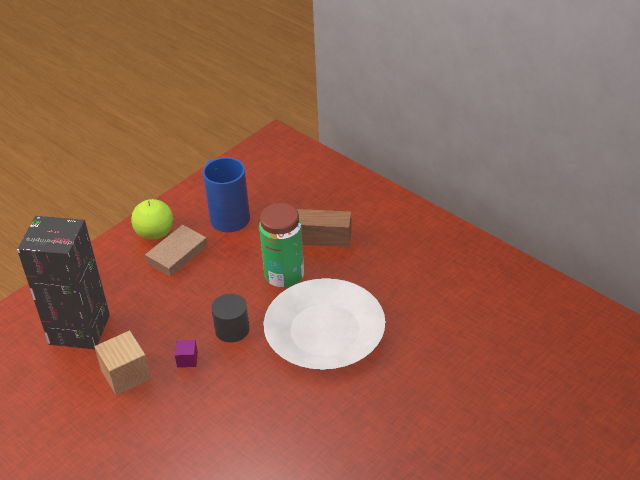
* **Distance (the mug near (x=226, y=196), the plate near (x=324, y=323)) (feet):** 0.9
* **the plate near (x=324, y=323) z distance from camera (feet):** 5.0
* **the cube near (x=123, y=362)/the mug near (x=226, y=196) farther from lens:** mug
